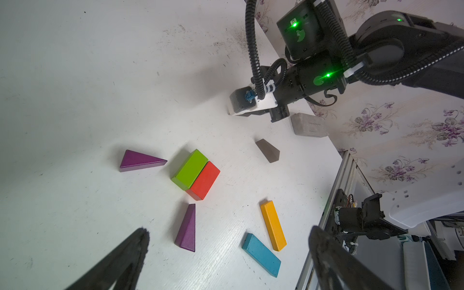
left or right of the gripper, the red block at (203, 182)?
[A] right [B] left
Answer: [B]
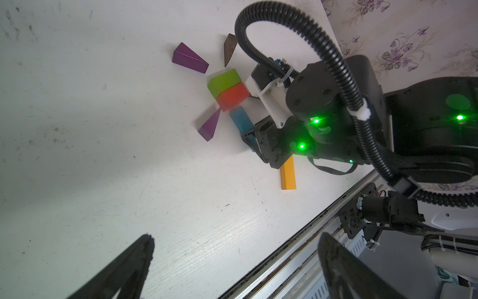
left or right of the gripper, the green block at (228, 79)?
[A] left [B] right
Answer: [A]
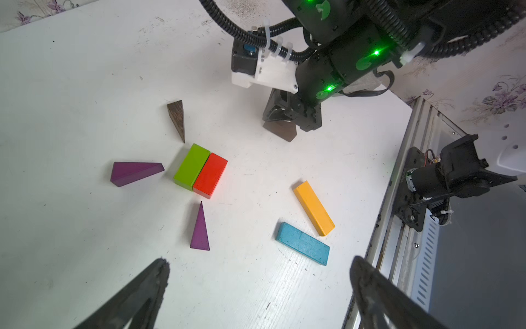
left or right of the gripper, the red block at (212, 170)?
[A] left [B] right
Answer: [A]
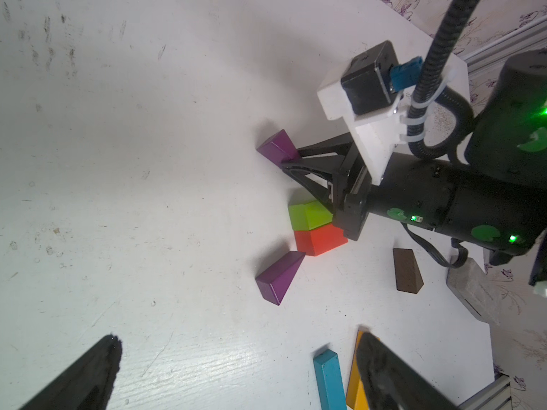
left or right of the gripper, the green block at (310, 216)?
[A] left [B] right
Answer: [B]
